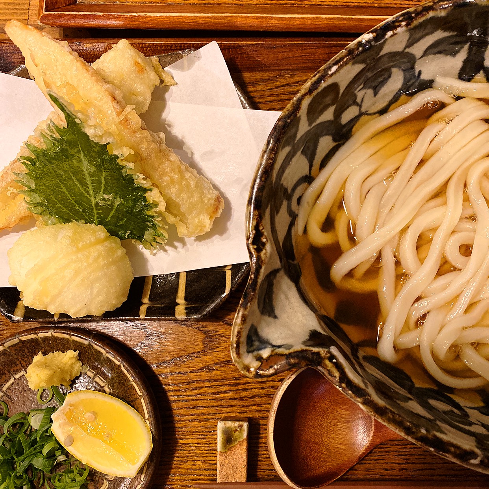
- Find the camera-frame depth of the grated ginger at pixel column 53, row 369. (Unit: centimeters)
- Its depth is about 33.3 cm.
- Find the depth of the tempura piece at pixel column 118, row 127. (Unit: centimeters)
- Its depth is about 33.0 cm.
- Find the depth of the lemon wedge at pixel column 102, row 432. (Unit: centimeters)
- Its depth is about 33.4 cm.
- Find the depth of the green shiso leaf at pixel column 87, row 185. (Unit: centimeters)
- Its depth is about 32.7 cm.
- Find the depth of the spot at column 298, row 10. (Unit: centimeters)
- Its depth is about 35.6 cm.
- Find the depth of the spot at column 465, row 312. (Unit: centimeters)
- Its depth is about 28.4 cm.
